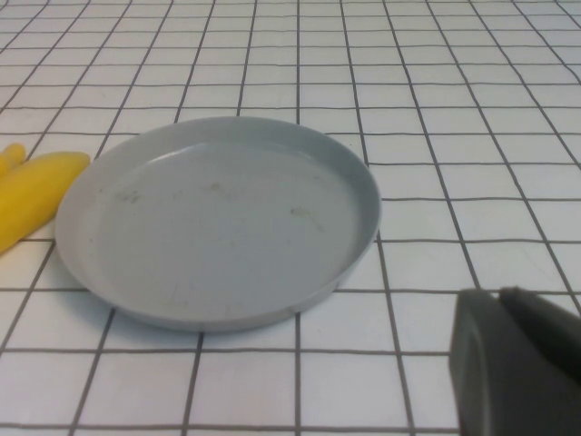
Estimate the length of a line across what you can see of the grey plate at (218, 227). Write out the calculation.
Real size ≈ 19.3 cm
Edges: (55, 234), (379, 215)
Size in the image = √((379 - 55)² + (234 - 215)²) = 325 px
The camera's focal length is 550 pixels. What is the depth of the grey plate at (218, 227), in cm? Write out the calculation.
Distance from the camera = focal length · real size / size in the image = 550 · 19.3 / 325 = 32.7 cm
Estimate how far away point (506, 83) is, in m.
0.519
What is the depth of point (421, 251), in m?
0.341
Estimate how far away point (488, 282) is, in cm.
32.1
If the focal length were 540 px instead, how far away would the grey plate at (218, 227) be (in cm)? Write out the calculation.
Distance from the camera = focal length · real size / size in the image = 540 · 19.3 / 325 = 32.1 cm
